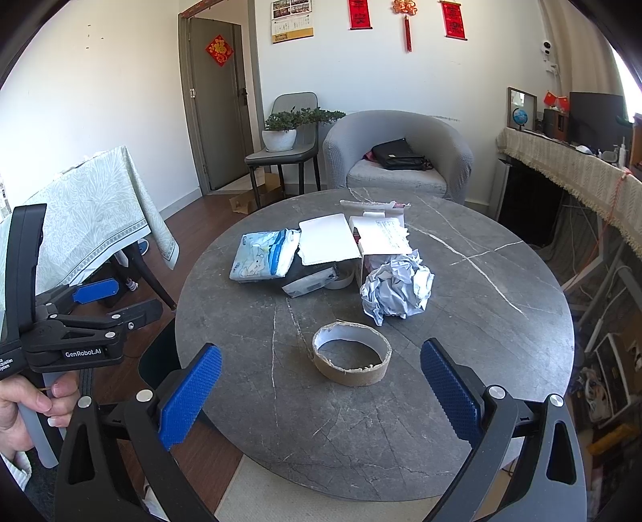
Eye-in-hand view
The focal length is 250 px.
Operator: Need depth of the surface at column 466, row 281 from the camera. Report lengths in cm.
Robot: Approx. 23.3 centimeters.
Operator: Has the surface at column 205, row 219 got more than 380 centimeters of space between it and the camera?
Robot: No.
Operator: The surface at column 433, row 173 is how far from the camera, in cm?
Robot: Approx. 109.6 centimeters.
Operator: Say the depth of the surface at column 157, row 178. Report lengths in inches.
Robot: Approx. 67.5 inches.
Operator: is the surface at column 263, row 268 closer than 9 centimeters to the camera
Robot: No.
